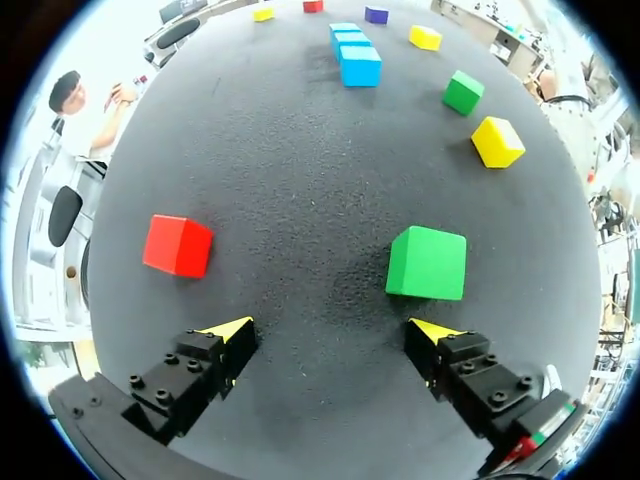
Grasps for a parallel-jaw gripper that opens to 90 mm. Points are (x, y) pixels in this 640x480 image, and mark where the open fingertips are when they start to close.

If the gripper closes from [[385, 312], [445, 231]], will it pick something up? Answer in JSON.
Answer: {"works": true}

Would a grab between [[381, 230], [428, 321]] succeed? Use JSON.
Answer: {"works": true}

